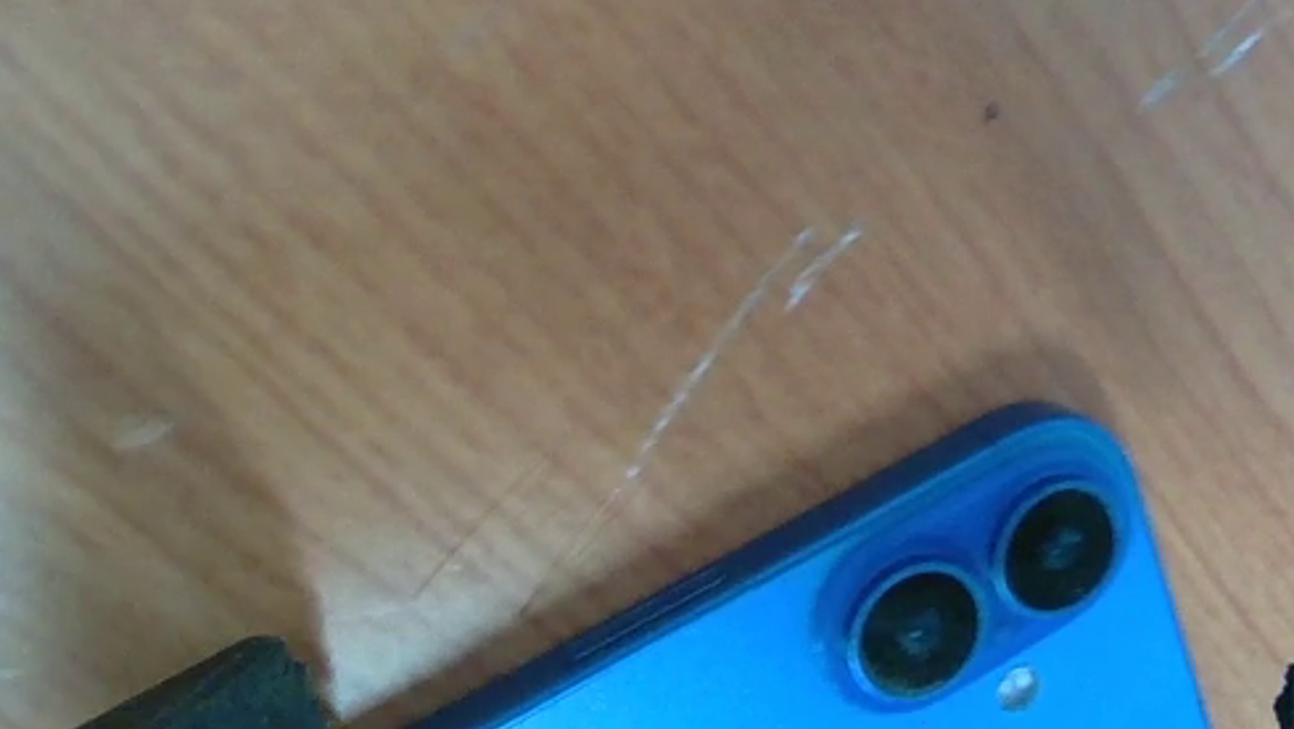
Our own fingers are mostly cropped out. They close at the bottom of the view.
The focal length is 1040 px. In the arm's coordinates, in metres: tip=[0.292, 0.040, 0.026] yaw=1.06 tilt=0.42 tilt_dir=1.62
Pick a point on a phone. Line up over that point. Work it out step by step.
Phone: pixel (909, 727)
Where the gripper would land: (762, 644)
Gap right in the picture ≈ 0.017 m
Gap up in the picture ≈ -0.014 m
Picture right, in the arm's axes = (cos(yaw), sin(yaw)) = (cos(1.06), sin(1.06)) = (0.489, 0.872)
Picture up, in the arm's axes = (-sin(yaw), cos(yaw)) = (-0.872, 0.489)
Move = gap right × picture right + gap up × picture up = 0.017 × (0.489, 0.872) + (-0.014) × (-0.872, 0.489) = (0.021, 0.008) m
Goal = tip + move = (0.292, 0.040) + (0.021, 0.008) = (0.313, 0.048) m
Distance to move = √(0.021² + 0.008²) = 0.022 m
Lined up before moving (within 0.02 m)? 0.022 ≥ 0.02, so no
